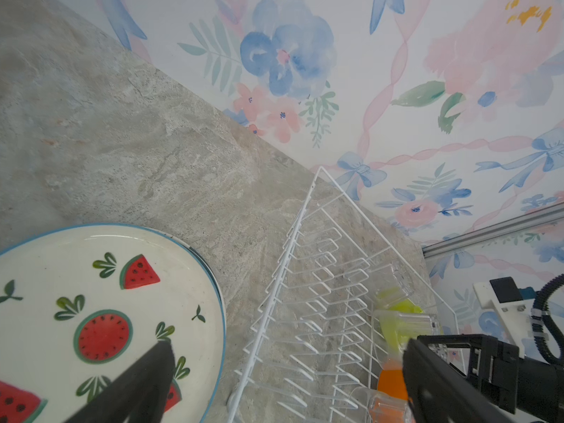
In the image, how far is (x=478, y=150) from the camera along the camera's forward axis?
520 mm

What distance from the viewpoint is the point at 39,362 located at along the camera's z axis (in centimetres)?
18.1

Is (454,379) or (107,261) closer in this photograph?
(454,379)

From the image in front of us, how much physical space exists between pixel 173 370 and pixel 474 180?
745mm

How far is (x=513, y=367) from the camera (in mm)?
248

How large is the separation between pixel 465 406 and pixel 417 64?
18.38 inches

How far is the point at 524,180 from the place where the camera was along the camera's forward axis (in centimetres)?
58.2

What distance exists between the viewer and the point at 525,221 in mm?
680

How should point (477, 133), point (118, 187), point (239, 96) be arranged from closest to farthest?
point (118, 187) → point (239, 96) → point (477, 133)

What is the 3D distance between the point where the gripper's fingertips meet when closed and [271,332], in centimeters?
27.6

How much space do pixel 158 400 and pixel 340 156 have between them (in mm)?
538

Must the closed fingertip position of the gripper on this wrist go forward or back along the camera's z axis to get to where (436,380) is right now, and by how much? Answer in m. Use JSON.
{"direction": "back", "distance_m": 0.022}

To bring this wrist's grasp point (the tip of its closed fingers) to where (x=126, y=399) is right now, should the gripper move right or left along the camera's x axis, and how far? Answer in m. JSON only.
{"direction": "left", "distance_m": 0.046}

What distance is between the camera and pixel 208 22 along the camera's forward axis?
36.3cm

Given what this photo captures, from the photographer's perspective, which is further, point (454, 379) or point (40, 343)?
point (40, 343)

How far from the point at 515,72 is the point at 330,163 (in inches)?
13.65

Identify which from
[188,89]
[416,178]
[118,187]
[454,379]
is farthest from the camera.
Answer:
[416,178]

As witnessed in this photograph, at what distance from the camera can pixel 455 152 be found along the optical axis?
0.529m

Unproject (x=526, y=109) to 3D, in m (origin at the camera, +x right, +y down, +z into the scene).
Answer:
(0.465, -0.182, 0.441)

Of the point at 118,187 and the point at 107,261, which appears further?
the point at 118,187

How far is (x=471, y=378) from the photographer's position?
264 mm

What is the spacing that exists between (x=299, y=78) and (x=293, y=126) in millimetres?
93

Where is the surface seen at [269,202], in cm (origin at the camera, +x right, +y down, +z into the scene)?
(-2.4, -1.4, 44.0)

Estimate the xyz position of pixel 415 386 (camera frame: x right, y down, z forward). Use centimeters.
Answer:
(4.8, 5.9, 8.2)

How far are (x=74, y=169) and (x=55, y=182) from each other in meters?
0.022

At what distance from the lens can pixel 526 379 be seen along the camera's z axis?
0.826 ft

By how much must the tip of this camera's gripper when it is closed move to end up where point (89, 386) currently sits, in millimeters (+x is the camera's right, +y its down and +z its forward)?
(-158, 80, 100)
